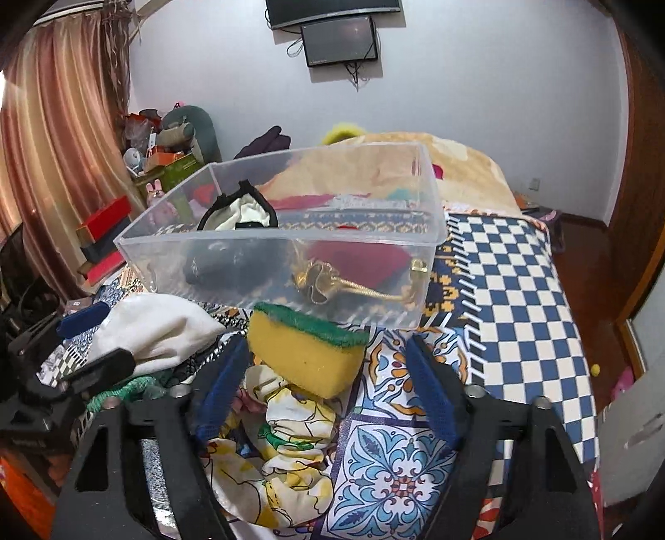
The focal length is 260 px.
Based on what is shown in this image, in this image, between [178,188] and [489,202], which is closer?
[178,188]

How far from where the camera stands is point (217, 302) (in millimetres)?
194

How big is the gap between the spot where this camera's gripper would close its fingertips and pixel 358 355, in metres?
0.02

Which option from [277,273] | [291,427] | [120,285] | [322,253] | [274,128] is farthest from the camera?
[274,128]

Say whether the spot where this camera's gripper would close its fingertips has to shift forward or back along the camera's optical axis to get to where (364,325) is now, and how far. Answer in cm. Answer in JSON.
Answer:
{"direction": "forward", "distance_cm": 3.2}

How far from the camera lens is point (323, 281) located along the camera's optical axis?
13.9 cm

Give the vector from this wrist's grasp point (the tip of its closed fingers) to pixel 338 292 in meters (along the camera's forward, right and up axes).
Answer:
(0.014, 0.006, 0.027)

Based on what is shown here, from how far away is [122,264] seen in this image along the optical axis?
2.317 ft

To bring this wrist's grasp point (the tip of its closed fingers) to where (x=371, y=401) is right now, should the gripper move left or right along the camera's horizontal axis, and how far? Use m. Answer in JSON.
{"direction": "right", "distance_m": 0.024}

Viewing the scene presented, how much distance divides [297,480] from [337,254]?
10.6 cm

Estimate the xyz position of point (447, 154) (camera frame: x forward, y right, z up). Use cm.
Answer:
(63.1, 35.9, 35.4)

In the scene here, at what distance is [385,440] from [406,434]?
0.036 ft

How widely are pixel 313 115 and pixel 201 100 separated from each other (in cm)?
83.0

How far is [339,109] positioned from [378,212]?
135.4cm

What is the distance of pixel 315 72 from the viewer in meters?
1.13

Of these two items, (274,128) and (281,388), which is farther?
(274,128)

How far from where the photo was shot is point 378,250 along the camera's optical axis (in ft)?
0.37

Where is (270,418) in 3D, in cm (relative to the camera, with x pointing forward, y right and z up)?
(10.6, -2.6, -6.7)

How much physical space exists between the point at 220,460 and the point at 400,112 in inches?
61.81

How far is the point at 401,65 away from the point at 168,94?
163.4cm

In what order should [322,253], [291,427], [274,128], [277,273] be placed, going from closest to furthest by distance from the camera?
[291,427]
[322,253]
[277,273]
[274,128]

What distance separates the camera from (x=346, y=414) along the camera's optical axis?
120 mm

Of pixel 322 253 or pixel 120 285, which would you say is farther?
pixel 120 285

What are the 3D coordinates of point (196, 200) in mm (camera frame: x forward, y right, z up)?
(261, -148, 86)

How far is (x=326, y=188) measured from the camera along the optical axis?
10.31 inches

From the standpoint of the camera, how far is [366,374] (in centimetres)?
13.6

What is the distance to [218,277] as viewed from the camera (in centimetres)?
16.4
